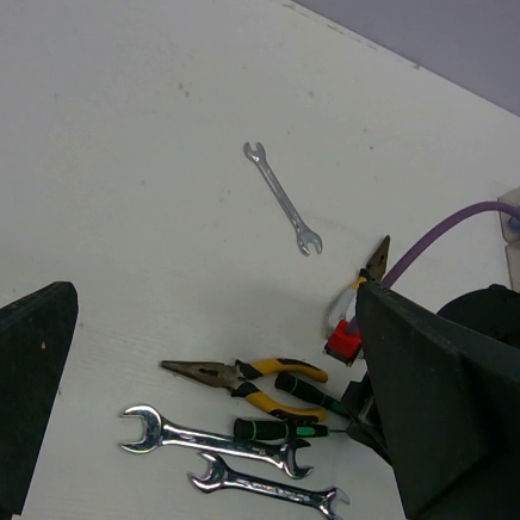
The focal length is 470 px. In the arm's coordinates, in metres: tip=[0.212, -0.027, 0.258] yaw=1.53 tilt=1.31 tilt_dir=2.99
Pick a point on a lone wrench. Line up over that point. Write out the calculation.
Lone wrench: at (282, 197)
Where the gripper would land: (102, 381)
Offset right in the picture ≈ 0.177 m
Offset up in the picture ≈ 0.208 m
Picture right, in the arm's axes = (cos(yaw), sin(yaw)) = (cos(1.53), sin(1.53)) = (0.041, 0.999)
Picture up, in the arm's axes = (-sin(yaw), cos(yaw)) = (-0.999, 0.041)
Move = offset right · picture right + offset up · picture up = 0.177 · (0.041, 0.999) + 0.208 · (-0.999, 0.041) = (-0.201, 0.185) m
Goal = tip + move = (0.212, -0.027) + (-0.201, 0.185) = (0.011, 0.158) m
Distance to move = √((-0.201)² + 0.185²) = 0.273 m
Already lined up (within 0.02 m)? 0.273 ≥ 0.02, so no
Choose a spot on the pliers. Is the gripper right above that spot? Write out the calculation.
Pliers: at (242, 377)
Where the gripper would land: (102, 381)
Offset right in the picture ≈ 0.124 m
Offset up in the picture ≈ 0.008 m
Picture right, in the arm's axes = (cos(yaw), sin(yaw)) = (cos(1.53), sin(1.53)) = (0.041, 0.999)
Picture up, in the arm's axes = (-sin(yaw), cos(yaw)) = (-0.999, 0.041)
Move = offset right · picture right + offset up · picture up = 0.124 · (0.041, 0.999) + 0.008 · (-0.999, 0.041) = (-0.003, 0.124) m
Goal = tip + move = (0.212, -0.027) + (-0.003, 0.124) = (0.209, 0.097) m
Distance to move = √((-0.003)² + 0.124²) = 0.124 m
Lined up (within 0.02 m)? 0.124 ≥ 0.02, so no
